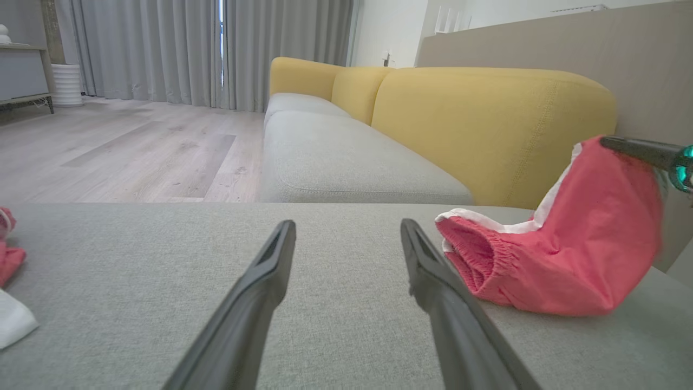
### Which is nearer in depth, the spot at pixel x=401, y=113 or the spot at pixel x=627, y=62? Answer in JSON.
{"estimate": "spot at pixel x=627, y=62"}

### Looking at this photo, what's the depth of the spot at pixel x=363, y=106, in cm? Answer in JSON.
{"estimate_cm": 174.3}

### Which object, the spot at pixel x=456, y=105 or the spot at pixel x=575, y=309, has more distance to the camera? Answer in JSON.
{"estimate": "spot at pixel x=456, y=105"}

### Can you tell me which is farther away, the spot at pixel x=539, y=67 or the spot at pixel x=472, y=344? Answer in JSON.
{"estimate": "spot at pixel x=539, y=67"}

